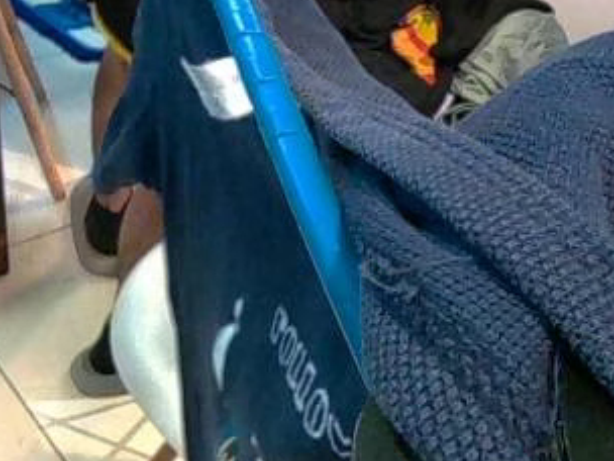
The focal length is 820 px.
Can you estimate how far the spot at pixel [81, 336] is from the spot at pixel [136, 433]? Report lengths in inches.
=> 7.2 inches
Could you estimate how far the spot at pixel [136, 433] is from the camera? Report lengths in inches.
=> 43.3 inches
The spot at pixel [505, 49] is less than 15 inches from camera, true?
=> no
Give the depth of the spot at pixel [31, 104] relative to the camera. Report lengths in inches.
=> 54.0 inches
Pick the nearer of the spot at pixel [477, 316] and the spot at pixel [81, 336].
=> the spot at pixel [477, 316]
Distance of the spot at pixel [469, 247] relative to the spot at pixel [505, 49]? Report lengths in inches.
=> 25.0 inches
